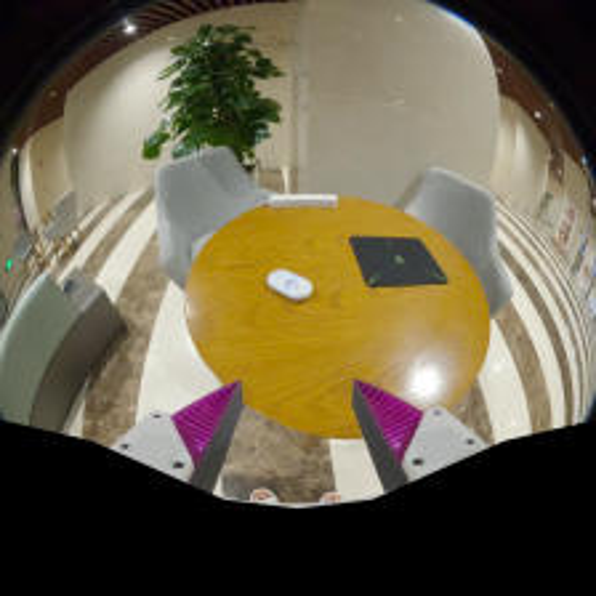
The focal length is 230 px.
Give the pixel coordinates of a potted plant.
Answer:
[219, 89]

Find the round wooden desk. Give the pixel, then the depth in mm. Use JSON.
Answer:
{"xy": [320, 360], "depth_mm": 398}

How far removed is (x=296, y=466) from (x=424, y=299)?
92.0 cm

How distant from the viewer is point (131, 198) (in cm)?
295.4

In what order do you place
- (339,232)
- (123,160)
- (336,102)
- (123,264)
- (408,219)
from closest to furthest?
(339,232) → (408,219) → (336,102) → (123,264) → (123,160)

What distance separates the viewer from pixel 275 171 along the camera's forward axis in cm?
317.3

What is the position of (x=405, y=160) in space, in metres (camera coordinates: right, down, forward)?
(0.619, -0.787, 1.069)

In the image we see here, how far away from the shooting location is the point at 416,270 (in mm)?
557

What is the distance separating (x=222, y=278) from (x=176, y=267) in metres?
0.441

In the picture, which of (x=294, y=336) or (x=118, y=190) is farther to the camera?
(x=118, y=190)

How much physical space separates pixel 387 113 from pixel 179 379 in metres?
1.822

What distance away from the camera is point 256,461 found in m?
0.881

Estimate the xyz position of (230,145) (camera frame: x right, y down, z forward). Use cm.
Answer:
(-47.0, -104.7, 130.1)

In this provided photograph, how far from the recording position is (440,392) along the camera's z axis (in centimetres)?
34.1

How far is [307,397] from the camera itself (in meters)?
0.351

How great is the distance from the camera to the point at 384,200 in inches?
49.84

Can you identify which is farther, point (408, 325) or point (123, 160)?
point (123, 160)

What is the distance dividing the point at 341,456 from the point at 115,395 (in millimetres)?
1325

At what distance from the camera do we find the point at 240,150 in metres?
1.498
